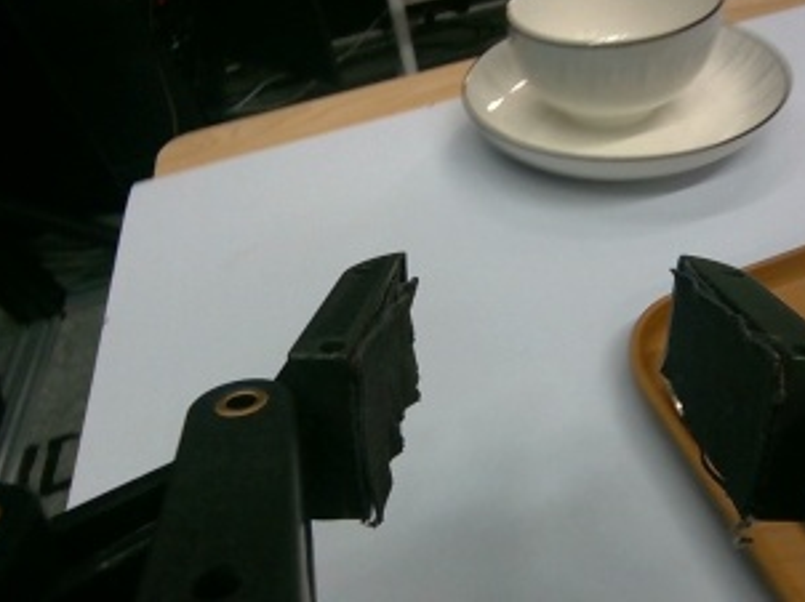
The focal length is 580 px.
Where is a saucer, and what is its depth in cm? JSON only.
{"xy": [702, 129], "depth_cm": 32.8}
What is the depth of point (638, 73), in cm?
28.3
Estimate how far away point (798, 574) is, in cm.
16.9
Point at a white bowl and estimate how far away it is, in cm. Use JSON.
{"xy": [614, 22], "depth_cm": 35.5}
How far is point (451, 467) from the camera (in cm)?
20.7
